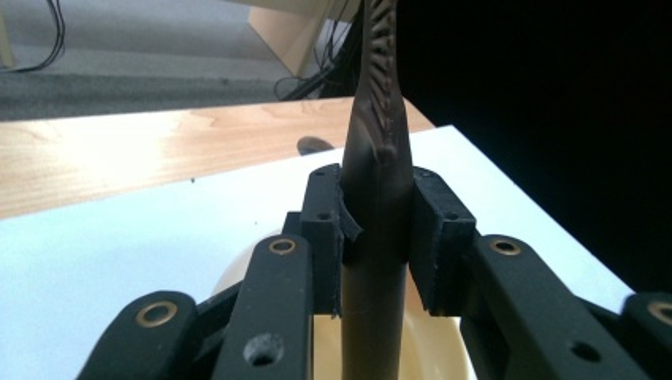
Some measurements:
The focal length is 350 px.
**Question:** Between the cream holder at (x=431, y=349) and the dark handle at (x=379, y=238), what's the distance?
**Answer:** Just about 17.9 cm.

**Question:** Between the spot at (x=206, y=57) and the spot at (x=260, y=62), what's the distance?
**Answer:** Just about 29.1 cm.

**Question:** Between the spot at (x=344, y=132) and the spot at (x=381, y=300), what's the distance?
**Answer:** Just about 33.5 cm.

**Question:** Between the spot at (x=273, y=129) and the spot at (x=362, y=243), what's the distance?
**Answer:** Just about 29.5 cm.

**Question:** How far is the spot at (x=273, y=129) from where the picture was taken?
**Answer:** 36.9 cm from the camera.

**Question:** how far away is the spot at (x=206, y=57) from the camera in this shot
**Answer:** 169.1 cm from the camera.

